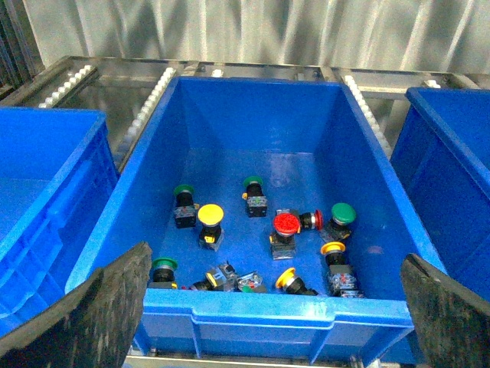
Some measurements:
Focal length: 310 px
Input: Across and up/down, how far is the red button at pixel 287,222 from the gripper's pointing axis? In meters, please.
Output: right by 0.057; down by 0.209
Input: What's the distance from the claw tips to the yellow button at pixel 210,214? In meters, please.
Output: 0.377
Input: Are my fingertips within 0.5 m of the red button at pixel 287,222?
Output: yes
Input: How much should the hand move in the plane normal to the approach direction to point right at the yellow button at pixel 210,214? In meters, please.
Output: left by 0.060; down by 0.202
